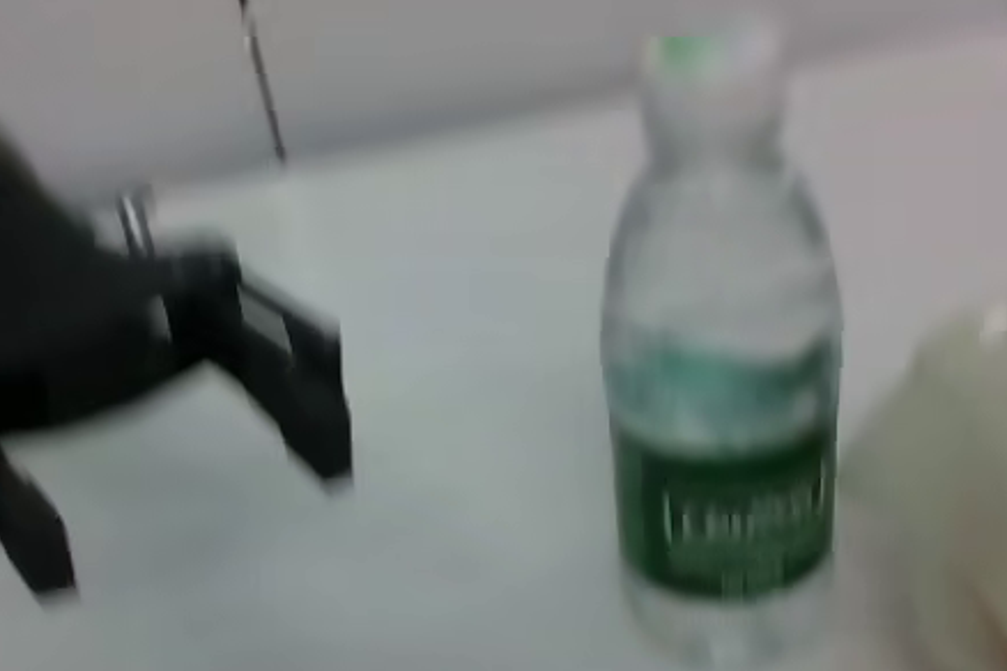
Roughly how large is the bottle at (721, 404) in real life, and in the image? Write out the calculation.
Actual size ≈ 17.0 cm
Edges: (721, 33), (721, 665)
Size in the image = 665 - 33 = 632 px
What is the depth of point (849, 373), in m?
0.519
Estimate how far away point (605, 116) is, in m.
0.754
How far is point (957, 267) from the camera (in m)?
0.567
